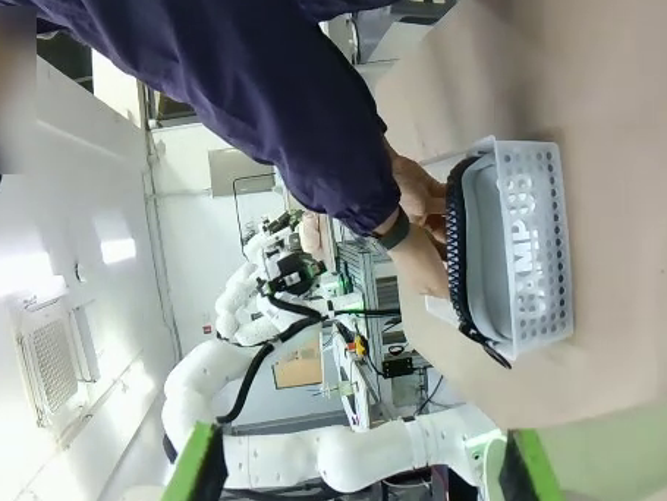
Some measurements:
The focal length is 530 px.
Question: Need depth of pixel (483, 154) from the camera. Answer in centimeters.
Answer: 50.7

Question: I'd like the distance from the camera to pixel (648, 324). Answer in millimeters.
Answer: 373

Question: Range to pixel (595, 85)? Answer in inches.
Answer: 15.8

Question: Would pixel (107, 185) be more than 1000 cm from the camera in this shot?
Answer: No

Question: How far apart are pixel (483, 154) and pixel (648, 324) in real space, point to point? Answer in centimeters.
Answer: 22.9

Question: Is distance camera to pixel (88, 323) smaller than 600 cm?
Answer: Yes

